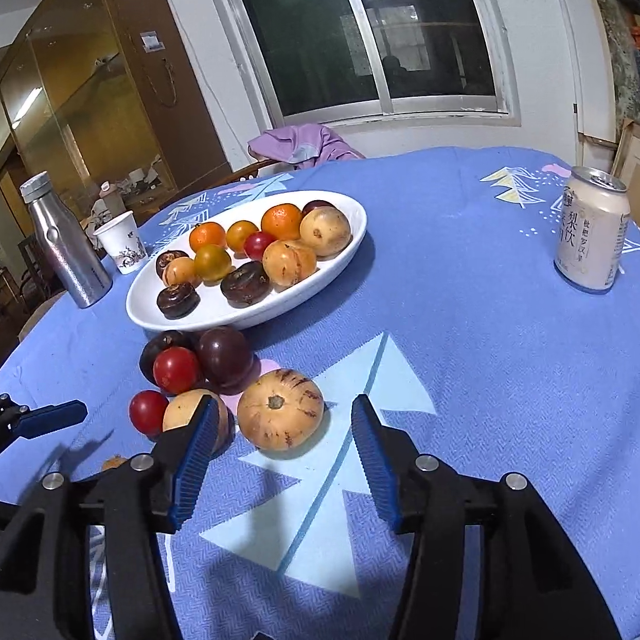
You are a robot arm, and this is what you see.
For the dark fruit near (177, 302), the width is 0.038 m.
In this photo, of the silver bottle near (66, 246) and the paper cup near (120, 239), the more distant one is the paper cup.
